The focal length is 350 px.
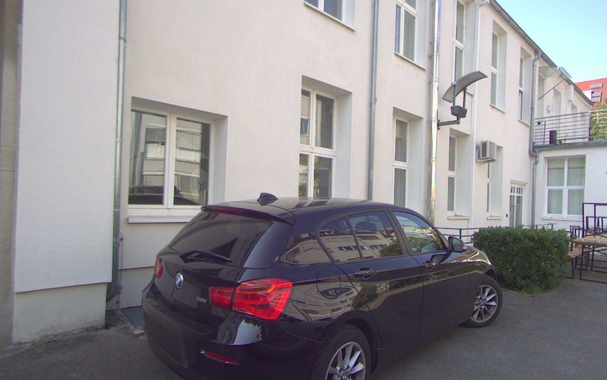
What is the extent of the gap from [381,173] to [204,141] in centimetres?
403

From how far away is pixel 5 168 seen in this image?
10.1 ft

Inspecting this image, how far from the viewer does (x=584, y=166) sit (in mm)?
13611

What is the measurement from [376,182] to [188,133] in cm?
404

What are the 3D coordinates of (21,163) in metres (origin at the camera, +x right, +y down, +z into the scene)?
(-2.51, -0.23, 3.06)

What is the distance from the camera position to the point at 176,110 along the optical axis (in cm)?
502

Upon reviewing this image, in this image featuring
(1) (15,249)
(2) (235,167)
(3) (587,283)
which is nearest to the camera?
(1) (15,249)

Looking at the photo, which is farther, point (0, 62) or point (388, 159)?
point (388, 159)

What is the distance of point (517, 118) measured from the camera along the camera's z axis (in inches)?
582

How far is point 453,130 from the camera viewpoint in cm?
1073

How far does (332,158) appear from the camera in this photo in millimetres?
7313

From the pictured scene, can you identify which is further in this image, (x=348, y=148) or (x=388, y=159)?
(x=388, y=159)

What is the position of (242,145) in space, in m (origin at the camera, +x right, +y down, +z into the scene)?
(-0.93, -0.65, 5.34)

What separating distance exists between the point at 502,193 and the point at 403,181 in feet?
19.7

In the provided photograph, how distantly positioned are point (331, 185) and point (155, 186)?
3.64 m

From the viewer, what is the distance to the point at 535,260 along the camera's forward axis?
19.9 ft

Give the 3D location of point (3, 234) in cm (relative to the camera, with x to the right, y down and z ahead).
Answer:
(-267, 38, 304)

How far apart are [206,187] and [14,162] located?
258cm

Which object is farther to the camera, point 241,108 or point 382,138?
point 382,138

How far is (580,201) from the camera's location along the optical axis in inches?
538

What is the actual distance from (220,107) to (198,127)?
3.60 feet

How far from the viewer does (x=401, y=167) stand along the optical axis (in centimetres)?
936

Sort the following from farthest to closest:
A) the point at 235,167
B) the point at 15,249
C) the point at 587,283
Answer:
the point at 587,283, the point at 235,167, the point at 15,249
